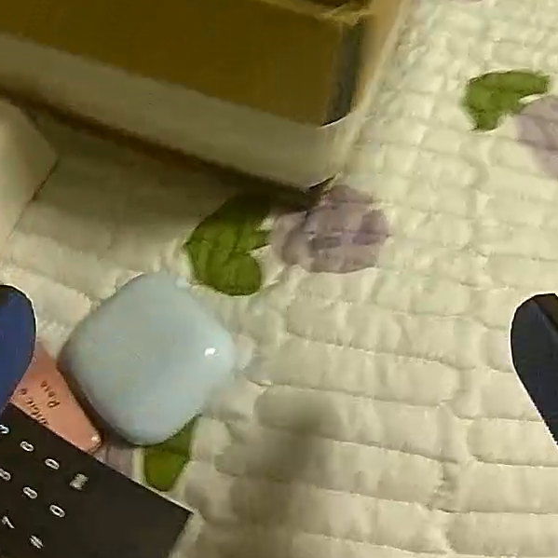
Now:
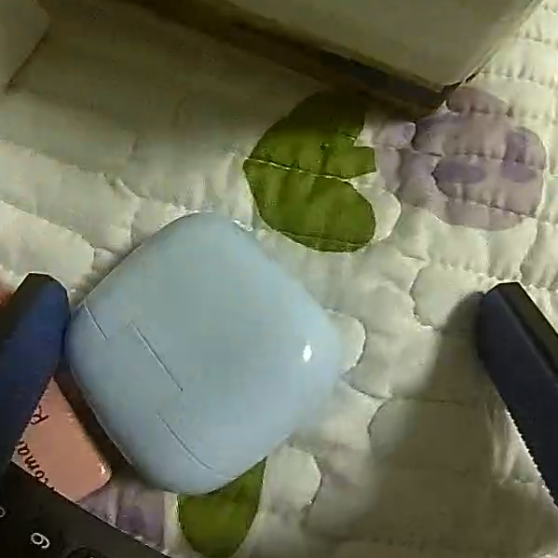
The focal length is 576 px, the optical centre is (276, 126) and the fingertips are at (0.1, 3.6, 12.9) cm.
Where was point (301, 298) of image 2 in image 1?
[210, 322]
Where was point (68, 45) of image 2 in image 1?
[69, 169]
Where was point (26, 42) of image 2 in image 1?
[43, 170]
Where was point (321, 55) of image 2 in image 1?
[229, 172]
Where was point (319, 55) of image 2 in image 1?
[228, 172]
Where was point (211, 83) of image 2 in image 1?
[163, 192]
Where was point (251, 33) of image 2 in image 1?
[184, 159]
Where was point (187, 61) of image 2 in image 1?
[146, 178]
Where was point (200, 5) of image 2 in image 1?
[147, 142]
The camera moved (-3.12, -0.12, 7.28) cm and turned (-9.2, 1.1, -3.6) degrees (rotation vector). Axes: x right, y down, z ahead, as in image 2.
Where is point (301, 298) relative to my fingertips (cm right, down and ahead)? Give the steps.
In image 1: (210, 322)
Lens distortion: small
With the camera's turn undone = (210, 322) rotated by (9.2, -1.1, 3.6) degrees = (193, 219)
Parallax in x = 193 − 301 = -108 px
Pixels from centre = 193 − 276 = -83 px
Depth = (focal length × move right − pixels from centre × move ahead) / parallax = (576 × (-3.12) − (-83) × 7.28) / (-108) = (-1797.12 − (-604.24)) / (-108) = -1192.88 / (-108) = 11.0 cm
Right of the camera = (x − centre x) × depth / focal length = (301 − 276) × 11.0 / 576 = 0.5 cm
Down from the camera = (y − centre y) × depth / focal length = (298 − 126) × 11.0 / 576 = 3.3 cm
Offset = (right, down, depth) − fingertips = (0.5, 3.3, 11.0) − (0.1, 3.6, 12.9) = (0.4, -0.3, -1.9) cm
Would closing now pinch that exact spot? yes
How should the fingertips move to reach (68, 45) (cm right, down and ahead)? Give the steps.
In image 1: (69, 169)
Lens distortion: too large to triangulate
Depth by eye ≈ 14.3 cm
Right of the camera ≈ -5.4 cm
Down from the camera ≈ -2.1 cm
Offset = (right, down, depth) − fingertips = (-5.4, -2.1, 14.3) − (0.1, 3.6, 12.9) = (-5.5, -5.7, 1.4) cm
Would closing now pinch that exact spot? no
